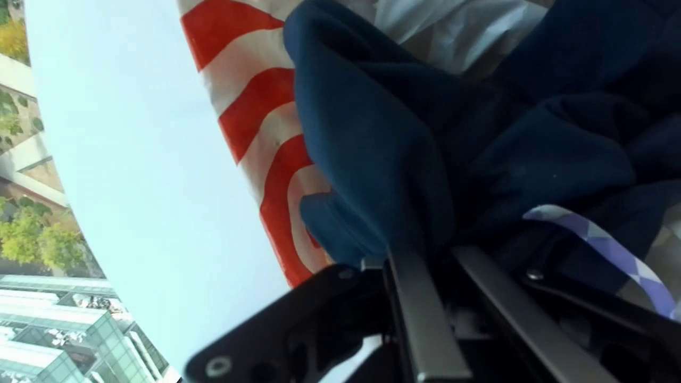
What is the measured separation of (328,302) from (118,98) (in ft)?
1.060

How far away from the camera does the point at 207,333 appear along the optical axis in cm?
49.7

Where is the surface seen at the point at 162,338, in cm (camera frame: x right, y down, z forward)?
(-25.4, 20.5, 55.4)

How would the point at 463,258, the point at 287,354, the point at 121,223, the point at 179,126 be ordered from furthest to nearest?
the point at 121,223 > the point at 179,126 > the point at 463,258 > the point at 287,354

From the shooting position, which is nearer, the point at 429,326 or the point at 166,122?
the point at 429,326

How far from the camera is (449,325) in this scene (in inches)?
3.53

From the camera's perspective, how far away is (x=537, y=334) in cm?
8.7

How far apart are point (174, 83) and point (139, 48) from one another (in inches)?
1.43

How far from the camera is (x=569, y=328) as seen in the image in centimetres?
11.0

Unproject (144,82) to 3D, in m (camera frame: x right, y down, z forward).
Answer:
(-0.160, -0.091, 0.319)

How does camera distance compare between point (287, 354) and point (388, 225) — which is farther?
point (388, 225)

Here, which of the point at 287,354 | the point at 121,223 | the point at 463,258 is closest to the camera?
the point at 287,354

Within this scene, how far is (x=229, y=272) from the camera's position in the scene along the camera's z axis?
0.413 meters

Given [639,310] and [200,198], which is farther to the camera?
[200,198]

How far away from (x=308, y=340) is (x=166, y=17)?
26.9 centimetres

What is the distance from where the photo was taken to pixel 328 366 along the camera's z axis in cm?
11.2

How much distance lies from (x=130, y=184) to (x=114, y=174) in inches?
0.78

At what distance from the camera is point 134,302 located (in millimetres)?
528

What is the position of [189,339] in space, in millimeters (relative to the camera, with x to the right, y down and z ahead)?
(-202, 195, 521)

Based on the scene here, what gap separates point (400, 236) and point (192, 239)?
0.326 meters

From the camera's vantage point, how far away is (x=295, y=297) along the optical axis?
106 millimetres

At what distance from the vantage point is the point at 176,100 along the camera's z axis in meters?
0.317

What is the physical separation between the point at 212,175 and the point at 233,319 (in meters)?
0.201
